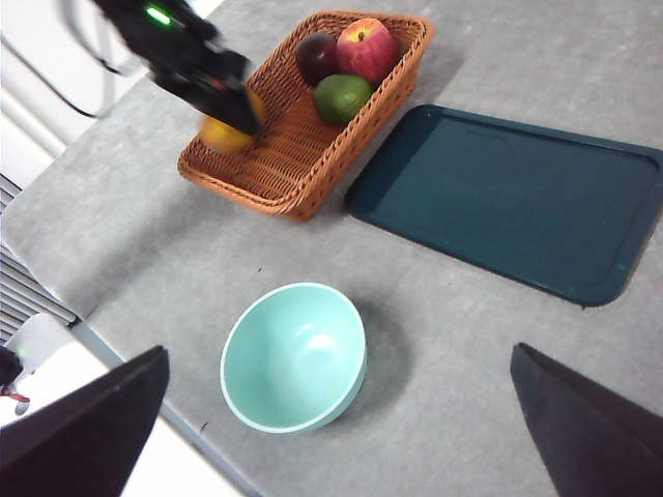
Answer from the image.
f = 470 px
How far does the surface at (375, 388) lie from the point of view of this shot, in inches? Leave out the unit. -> 15.1
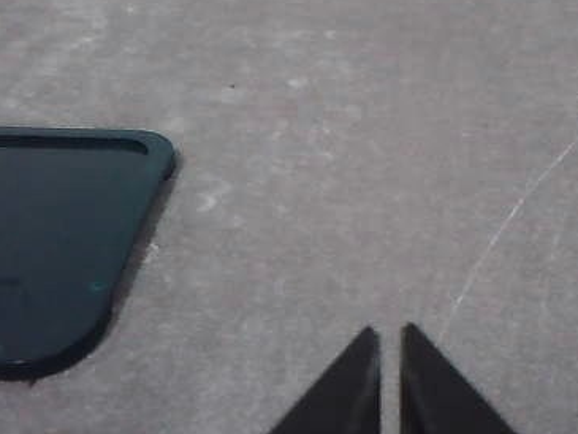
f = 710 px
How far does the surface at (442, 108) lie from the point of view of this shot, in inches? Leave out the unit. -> 17.2
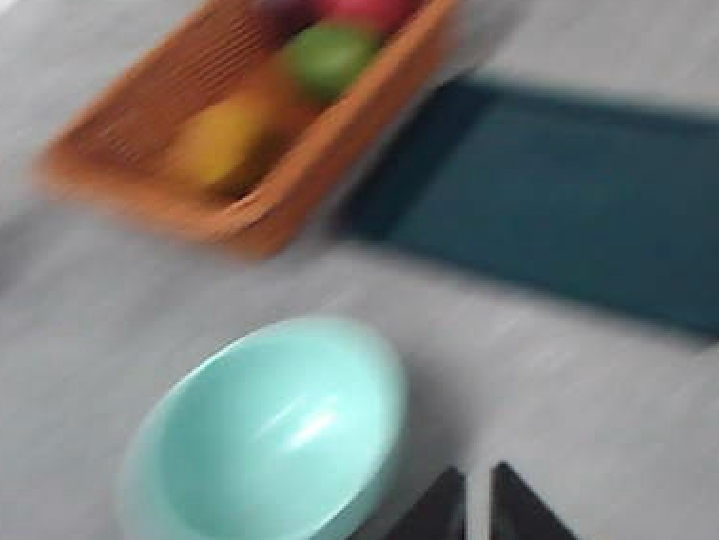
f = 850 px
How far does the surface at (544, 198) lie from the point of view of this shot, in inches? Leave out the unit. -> 20.6
